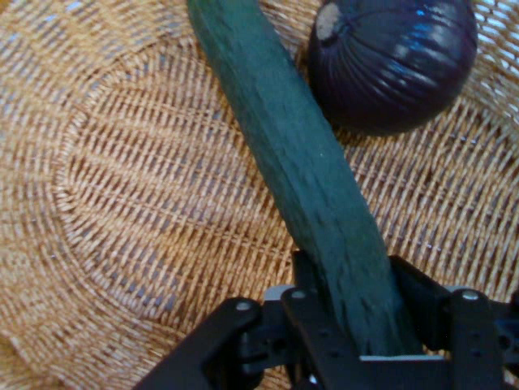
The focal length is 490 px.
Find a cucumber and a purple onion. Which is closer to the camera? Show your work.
Cucumber: at (300, 163), depth ~ 18.2 cm
Purple onion: at (397, 60), depth ~ 21.0 cm
Depths: 18.2 < 21.0
Closer to the camera: cucumber
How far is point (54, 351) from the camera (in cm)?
21.7
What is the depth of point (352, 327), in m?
0.158
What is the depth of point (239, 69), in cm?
20.4
